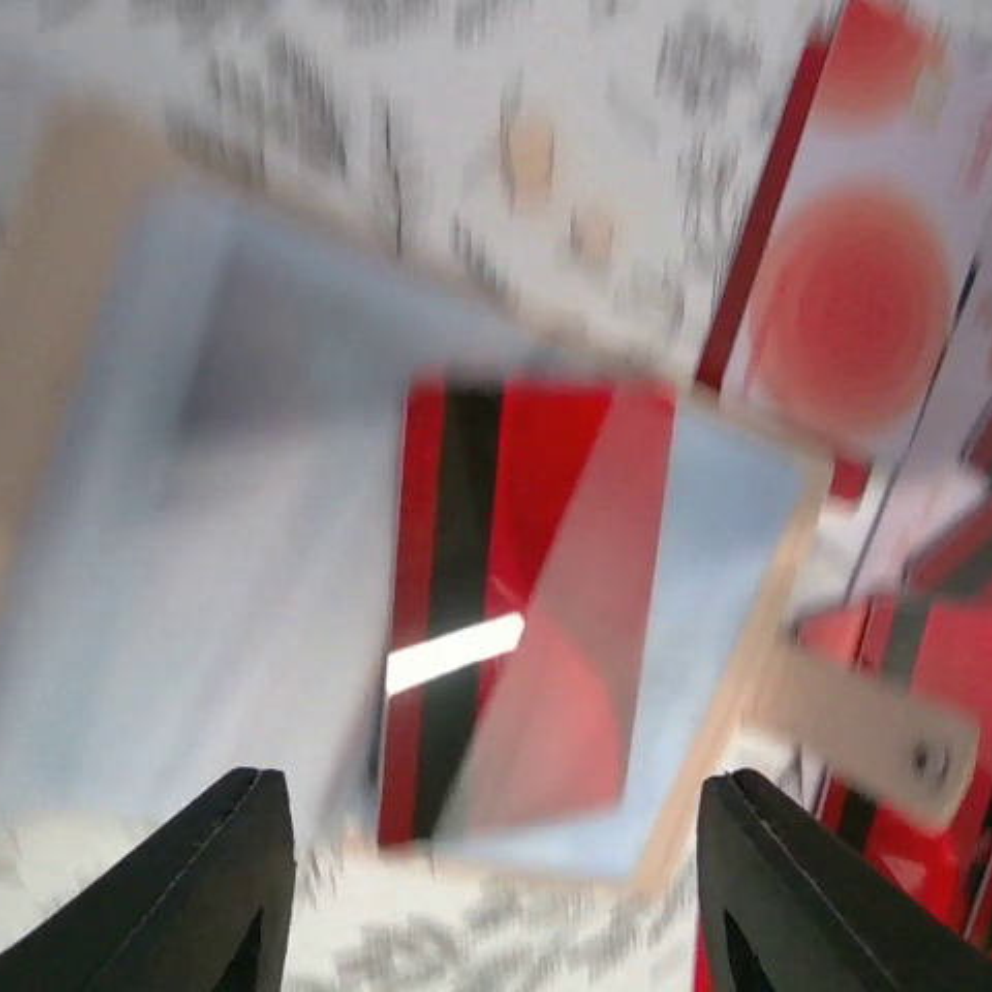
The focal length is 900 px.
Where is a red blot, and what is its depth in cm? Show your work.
Position in the image: (856, 282)
Edges: (837, 435), (870, 181)
Size in the image = sqrt((870 - 837)**2 + (435 - 181)**2) = 256 px
Physical size ~ 5.3 cm
Distance from the camera = focal length * physical size / size in the image = 900 * 5.3 / 256 = 18.6 cm
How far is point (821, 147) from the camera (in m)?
0.177
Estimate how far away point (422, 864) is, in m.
0.176
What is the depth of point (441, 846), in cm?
16.8
